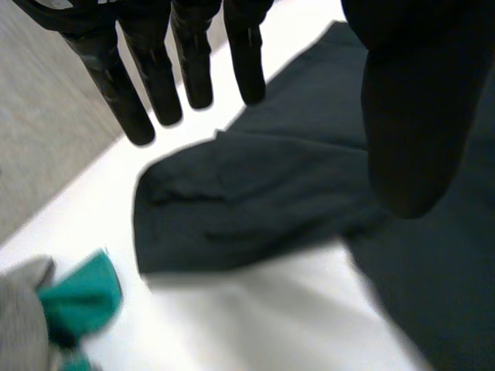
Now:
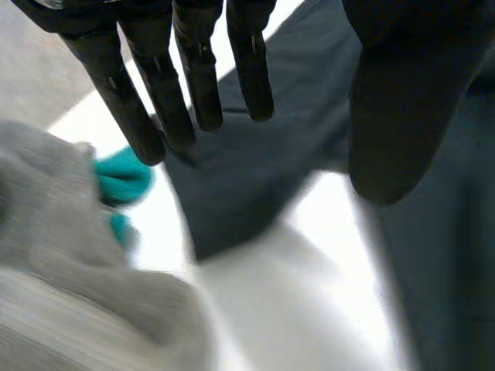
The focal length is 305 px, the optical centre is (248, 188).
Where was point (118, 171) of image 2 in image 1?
[81, 294]
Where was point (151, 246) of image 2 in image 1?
out of view
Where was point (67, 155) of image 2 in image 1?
[11, 296]
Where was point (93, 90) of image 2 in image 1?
[57, 194]
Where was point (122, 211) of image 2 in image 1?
[85, 345]
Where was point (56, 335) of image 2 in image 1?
out of view
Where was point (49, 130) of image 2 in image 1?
[6, 243]
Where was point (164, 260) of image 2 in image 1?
out of view
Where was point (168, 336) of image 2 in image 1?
out of view
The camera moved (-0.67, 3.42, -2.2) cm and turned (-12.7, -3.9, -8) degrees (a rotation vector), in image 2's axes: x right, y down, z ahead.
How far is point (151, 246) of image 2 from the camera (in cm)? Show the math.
Match in image 1: out of view, so can't triangulate
Depth ≈ 28.7 cm
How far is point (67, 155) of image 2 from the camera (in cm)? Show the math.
Match in image 1: (11, 296)
Lens distortion: small
Without the rotation = (11, 296) rotated by (12.7, 3.9, 8) degrees = (44, 192)
Disparity in y = 192 − 155 = 37 px
Pixels from centre = 192 − 188 = 4 px
Depth = (focal length × move down − pixels from centre × move ahead) ÷ disparity = (305 × 3.42 − 4 × (-2.2)) ÷ 37 = (1043.1 − (-8.8)) ÷ 37 = 1051.9 ÷ 37 = 28.4 cm
